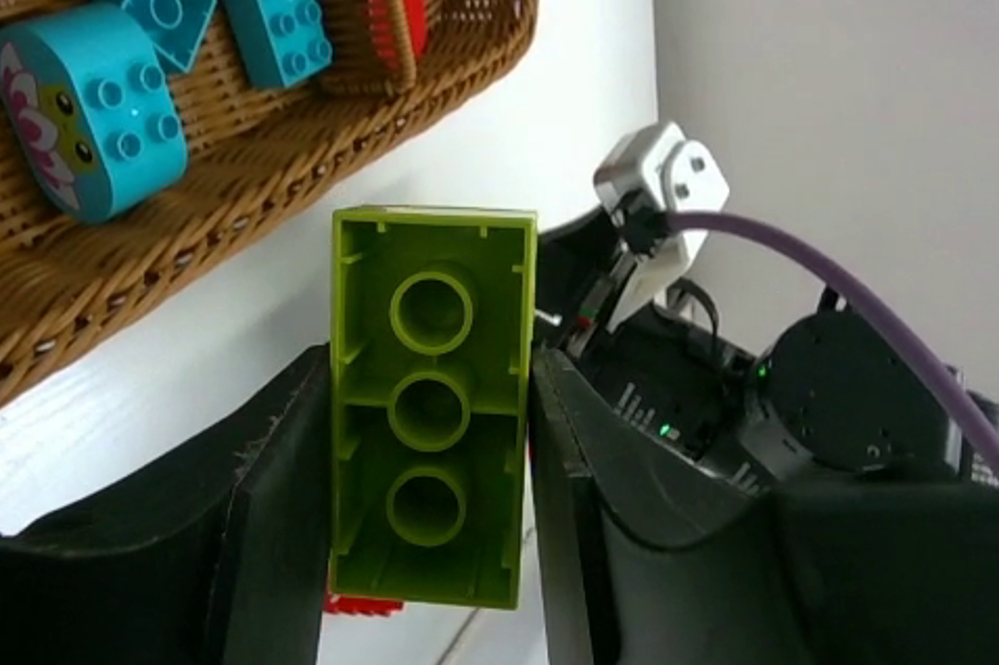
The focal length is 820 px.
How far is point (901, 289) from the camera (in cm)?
82.7
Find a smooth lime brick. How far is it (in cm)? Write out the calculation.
Location: (435, 285)
Edge pixels: (425, 601), (436, 210)
Size in the image = sqrt((436 - 425)^2 + (601 - 210)^2) = 391 px
Real size: about 6.5 cm
Depth = focal length * real size / size in the image = 820 * 6.5 / 391 = 13.6 cm
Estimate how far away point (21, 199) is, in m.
0.26
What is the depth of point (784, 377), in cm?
28.7
